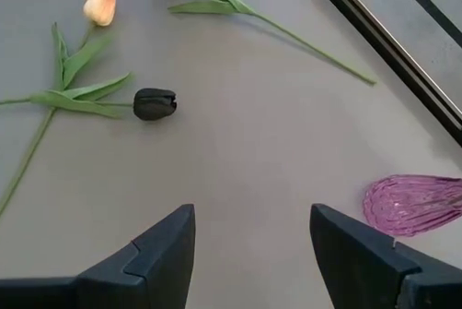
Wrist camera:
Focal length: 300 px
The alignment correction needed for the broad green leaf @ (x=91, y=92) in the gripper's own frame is 166 mm to the left and 15 mm up.
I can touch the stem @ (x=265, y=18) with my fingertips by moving 33 mm to the right, 98 mm up and 339 mm forward.
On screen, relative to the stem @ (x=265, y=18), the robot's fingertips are lower.
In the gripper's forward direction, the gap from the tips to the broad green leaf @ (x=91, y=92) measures 240 mm.
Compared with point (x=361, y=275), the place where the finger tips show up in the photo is higher.
